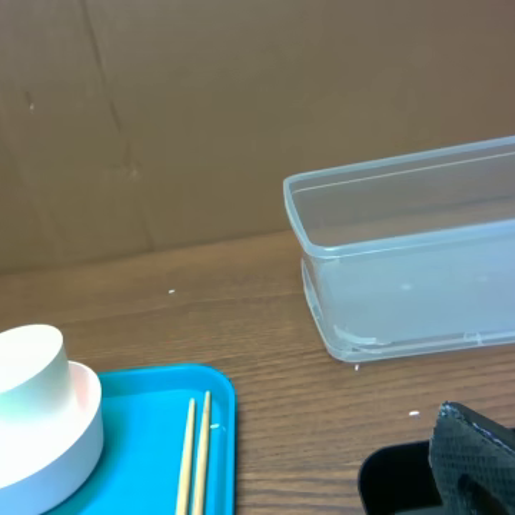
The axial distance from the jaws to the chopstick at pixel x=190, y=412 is one hundred ninety-nine millimetres.
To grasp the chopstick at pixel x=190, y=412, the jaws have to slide left.
